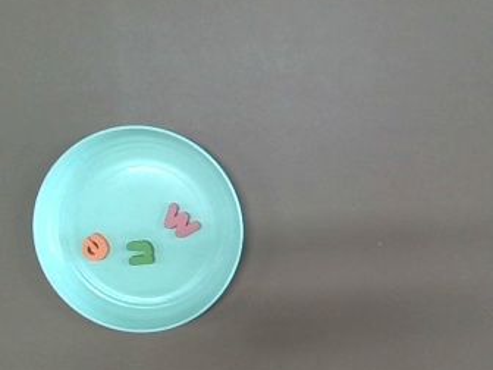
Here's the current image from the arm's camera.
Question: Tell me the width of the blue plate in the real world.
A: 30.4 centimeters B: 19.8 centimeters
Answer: B: 19.8 centimeters

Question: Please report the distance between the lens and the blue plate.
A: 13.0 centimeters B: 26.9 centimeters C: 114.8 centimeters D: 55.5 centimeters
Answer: D: 55.5 centimeters

